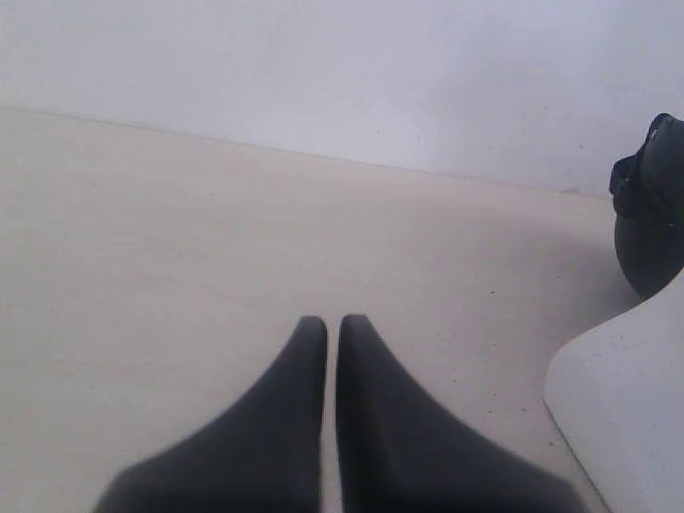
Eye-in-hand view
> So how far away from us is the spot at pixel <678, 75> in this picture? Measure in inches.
Maybe 24.7 inches.
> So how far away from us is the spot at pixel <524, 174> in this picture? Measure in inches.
Maybe 27.7 inches.
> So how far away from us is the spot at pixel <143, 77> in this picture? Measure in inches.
Maybe 24.4 inches.
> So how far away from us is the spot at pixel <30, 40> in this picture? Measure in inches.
Maybe 23.3 inches.
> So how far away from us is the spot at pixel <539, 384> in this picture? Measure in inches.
Maybe 15.6 inches.
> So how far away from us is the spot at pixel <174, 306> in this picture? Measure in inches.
Maybe 15.8 inches.
